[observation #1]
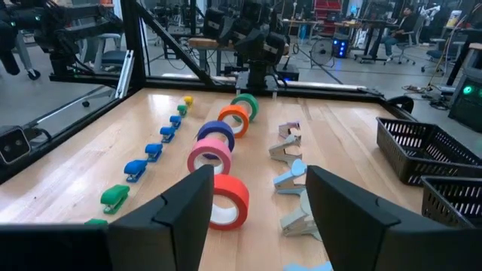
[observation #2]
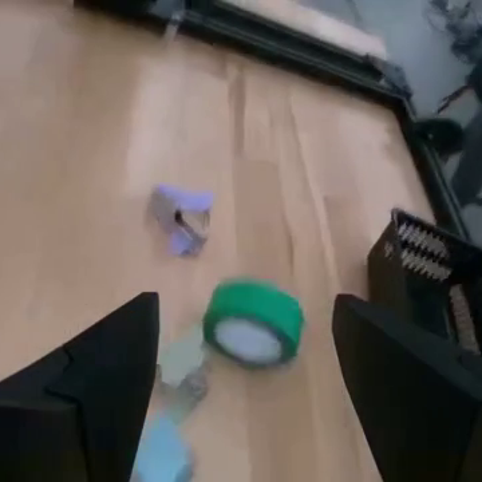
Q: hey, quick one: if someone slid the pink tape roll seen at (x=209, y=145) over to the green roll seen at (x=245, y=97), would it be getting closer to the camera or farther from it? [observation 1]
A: farther
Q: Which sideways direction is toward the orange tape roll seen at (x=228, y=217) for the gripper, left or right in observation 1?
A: left
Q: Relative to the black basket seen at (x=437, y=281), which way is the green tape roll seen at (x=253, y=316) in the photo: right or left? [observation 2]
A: left
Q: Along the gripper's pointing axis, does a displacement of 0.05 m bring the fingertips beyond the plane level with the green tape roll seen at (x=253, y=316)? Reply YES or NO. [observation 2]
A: NO.
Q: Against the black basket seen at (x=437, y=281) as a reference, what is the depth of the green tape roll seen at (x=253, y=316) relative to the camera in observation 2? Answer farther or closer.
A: closer
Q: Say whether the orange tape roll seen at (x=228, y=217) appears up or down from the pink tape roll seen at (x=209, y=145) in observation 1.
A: down
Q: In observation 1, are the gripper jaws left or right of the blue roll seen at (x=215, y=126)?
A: right
